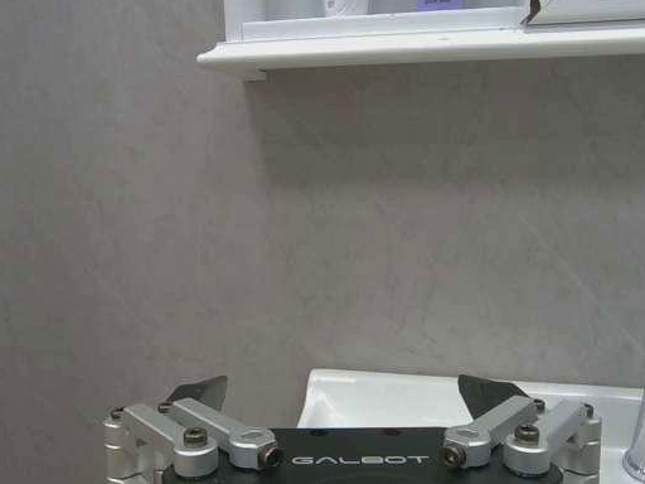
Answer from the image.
(1) Checking: how far is the spot at pixel (420, 25) from my camera right now, in centimetres?
Solution: 44.8
(2) What's farther from the viewpoint: the spot at pixel (53, 380) or the spot at pixel (496, 212)?
Solution: spot at pixel (53, 380)
(3) How far from the camera would you say the wall at pixel (344, 303) is, in centimetres?
Solution: 62.3
(4) Compared with the spot at pixel (69, 478), is the spot at pixel (433, 72) farther from the camera? Yes or no?
Solution: no
(5) From this vantage point, how far off is the spot at pixel (256, 411), in centimetres?
Solution: 68.0
